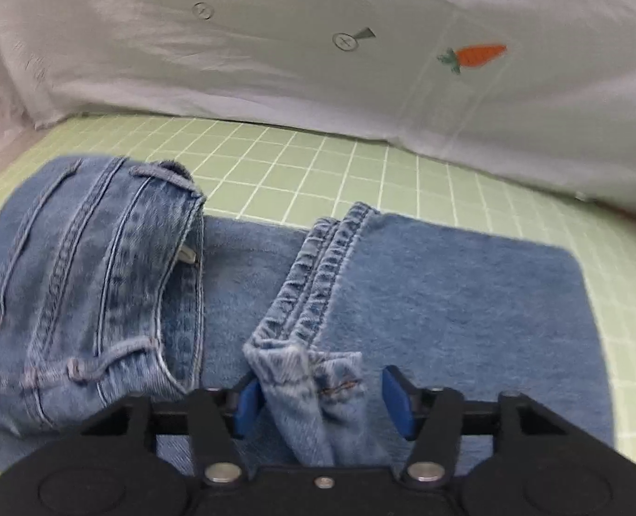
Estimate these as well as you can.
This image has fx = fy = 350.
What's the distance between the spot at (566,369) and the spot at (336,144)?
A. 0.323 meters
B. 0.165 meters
A.
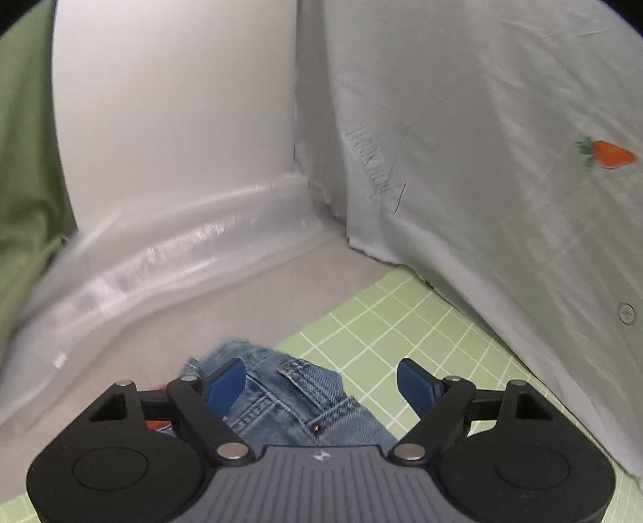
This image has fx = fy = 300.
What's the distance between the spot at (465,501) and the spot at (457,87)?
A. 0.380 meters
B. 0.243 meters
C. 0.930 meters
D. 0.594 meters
A.
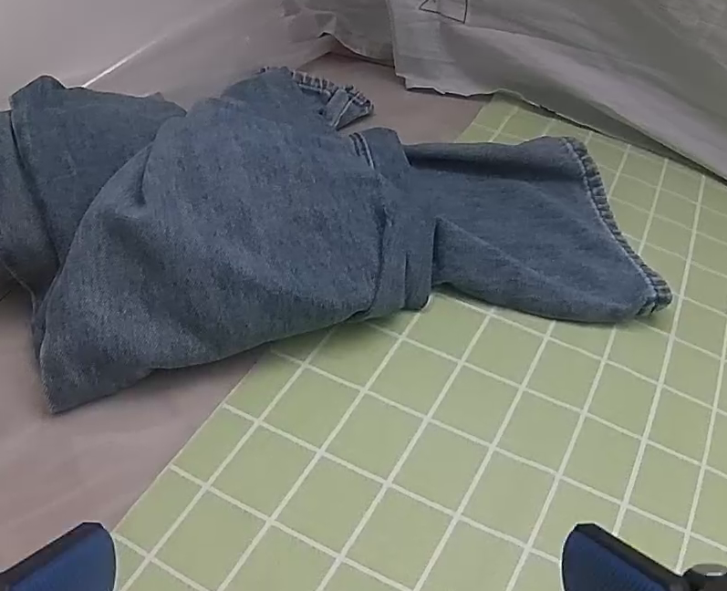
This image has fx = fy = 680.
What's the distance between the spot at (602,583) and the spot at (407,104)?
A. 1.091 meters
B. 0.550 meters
B.
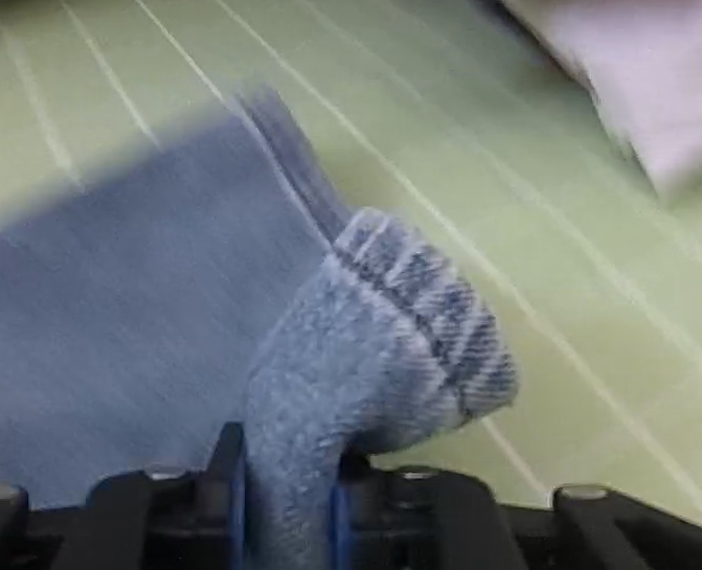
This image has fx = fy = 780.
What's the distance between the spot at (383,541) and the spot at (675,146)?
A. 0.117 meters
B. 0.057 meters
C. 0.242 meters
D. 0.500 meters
C.
